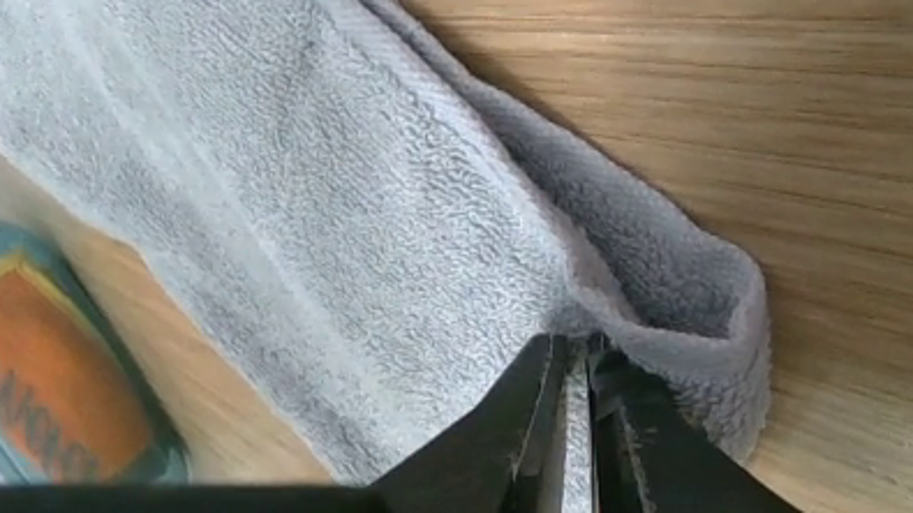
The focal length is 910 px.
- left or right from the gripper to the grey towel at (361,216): left
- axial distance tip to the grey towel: 3.4 cm
